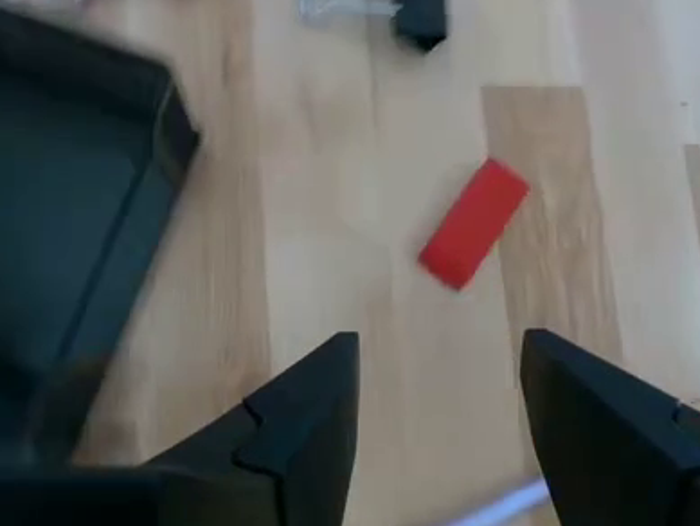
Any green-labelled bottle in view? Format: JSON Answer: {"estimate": false}
